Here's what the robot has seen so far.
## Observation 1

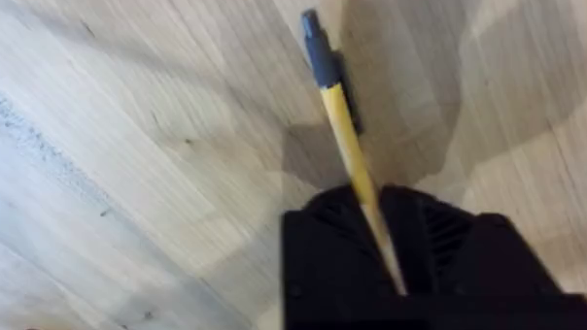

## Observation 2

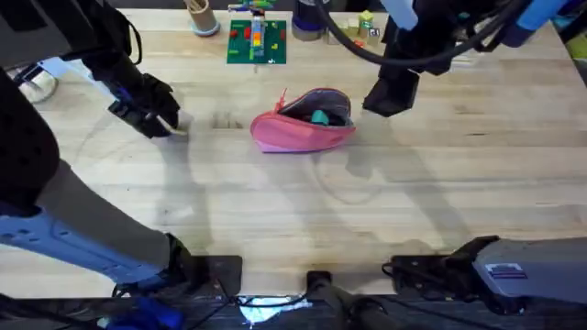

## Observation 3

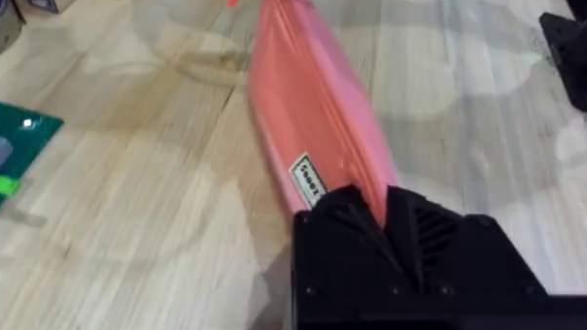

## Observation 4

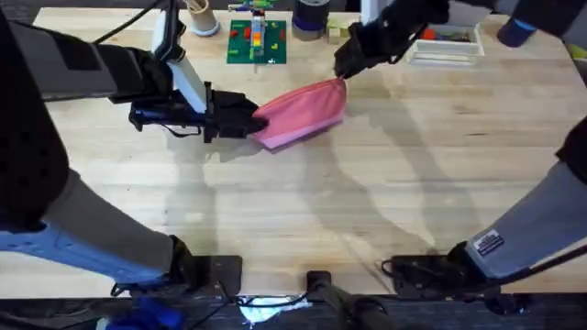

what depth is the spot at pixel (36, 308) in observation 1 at 0.260 m
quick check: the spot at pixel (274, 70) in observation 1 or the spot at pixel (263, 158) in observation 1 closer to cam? the spot at pixel (274, 70) in observation 1
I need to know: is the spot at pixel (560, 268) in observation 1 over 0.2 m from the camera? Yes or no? yes
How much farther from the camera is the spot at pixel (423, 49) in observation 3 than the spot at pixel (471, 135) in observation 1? 0.249 m
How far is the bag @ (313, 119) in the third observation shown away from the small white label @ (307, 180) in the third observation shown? 0.037 m
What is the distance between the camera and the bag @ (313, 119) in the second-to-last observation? 0.208 m
